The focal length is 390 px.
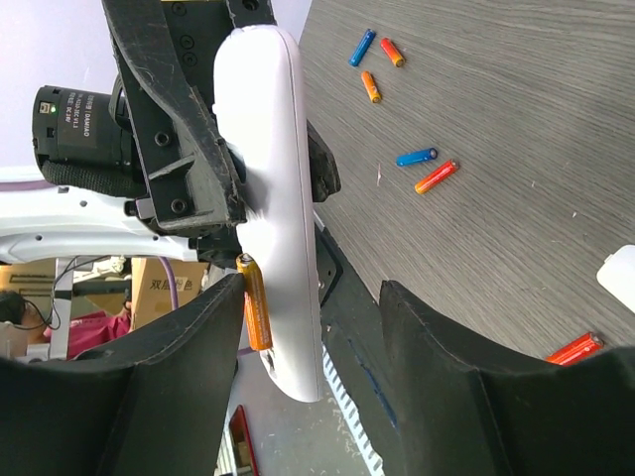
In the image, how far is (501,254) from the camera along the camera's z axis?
27.4 cm

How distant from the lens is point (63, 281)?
2.394 feet

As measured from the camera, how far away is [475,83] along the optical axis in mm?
303

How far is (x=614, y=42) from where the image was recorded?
0.222 metres

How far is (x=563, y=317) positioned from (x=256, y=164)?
0.218 metres

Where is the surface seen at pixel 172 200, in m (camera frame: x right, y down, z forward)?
(-0.065, -0.016, 0.170)

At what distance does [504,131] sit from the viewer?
0.914 ft

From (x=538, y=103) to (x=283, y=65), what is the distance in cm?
22.6

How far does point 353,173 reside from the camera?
0.440 m

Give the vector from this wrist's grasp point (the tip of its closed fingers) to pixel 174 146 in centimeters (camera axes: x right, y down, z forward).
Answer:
(-6.1, -5.8, 2.1)

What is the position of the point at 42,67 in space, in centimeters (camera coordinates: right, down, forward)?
(-38.4, -23.6, 53.3)

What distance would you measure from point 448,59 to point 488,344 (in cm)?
31.2

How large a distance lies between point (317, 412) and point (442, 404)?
427 millimetres

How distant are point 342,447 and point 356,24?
48.1 cm

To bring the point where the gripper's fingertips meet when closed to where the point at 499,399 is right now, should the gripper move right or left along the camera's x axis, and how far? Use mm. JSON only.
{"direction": "right", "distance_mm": 26}

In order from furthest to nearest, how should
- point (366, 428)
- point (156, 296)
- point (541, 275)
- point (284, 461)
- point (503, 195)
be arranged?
point (156, 296) → point (284, 461) → point (366, 428) → point (503, 195) → point (541, 275)

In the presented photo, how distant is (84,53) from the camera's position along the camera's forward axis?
1.793ft

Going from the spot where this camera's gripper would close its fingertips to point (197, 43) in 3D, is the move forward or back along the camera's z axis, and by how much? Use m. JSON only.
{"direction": "forward", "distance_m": 0.027}

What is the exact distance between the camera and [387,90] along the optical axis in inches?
15.71

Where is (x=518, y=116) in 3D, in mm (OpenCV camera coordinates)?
(140, -85, 270)

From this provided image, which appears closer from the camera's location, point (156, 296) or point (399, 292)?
point (399, 292)

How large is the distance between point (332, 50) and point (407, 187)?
0.819 ft

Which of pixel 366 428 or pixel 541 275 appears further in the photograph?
pixel 366 428

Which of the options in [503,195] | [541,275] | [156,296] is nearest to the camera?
[541,275]

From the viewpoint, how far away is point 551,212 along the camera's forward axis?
0.246 metres

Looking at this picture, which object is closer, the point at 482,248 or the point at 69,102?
the point at 69,102

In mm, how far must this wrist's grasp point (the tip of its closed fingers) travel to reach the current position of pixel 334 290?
308
